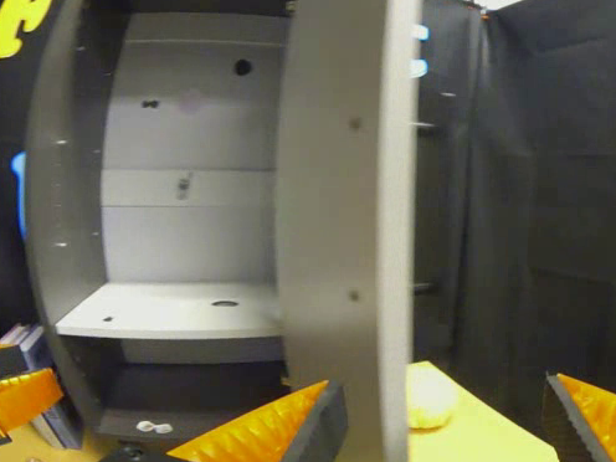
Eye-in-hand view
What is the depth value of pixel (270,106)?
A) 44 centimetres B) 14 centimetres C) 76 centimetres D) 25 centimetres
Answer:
C
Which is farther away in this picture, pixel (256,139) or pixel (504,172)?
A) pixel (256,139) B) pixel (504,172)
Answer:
B
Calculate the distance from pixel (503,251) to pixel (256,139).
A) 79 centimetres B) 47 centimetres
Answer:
A
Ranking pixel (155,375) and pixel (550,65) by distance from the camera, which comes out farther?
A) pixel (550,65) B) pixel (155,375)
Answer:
A
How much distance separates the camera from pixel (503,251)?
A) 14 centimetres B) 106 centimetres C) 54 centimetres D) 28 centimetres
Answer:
B
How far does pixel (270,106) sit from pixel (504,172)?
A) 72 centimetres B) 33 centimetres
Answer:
A
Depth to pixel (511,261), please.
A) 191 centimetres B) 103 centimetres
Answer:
B
